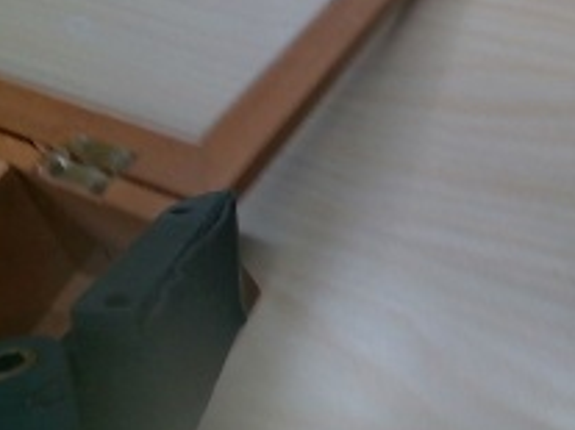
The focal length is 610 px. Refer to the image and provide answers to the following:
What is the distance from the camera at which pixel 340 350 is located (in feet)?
0.60

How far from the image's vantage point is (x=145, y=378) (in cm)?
7.3

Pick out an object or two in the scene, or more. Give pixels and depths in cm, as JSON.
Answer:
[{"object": "lid", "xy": [326, 12], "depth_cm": 21.2}]

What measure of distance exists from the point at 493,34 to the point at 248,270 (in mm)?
133

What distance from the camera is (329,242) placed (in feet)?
0.67

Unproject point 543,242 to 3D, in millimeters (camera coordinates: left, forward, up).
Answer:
(-81, 183, -9)

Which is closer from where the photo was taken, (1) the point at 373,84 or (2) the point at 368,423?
(2) the point at 368,423

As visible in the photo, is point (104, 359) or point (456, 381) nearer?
point (104, 359)

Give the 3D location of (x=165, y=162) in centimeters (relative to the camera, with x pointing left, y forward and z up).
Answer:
(3.3, 17.5, 1.5)

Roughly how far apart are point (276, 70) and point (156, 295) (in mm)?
133

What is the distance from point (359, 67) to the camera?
240 mm

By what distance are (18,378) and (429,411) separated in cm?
12.8

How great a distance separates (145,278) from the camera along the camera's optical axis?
7.6 cm

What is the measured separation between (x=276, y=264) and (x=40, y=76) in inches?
6.02

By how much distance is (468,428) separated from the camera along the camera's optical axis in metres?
0.16

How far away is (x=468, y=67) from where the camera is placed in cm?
22.6

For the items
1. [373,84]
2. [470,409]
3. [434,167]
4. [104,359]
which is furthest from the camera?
[373,84]

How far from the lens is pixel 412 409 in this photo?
0.556ft
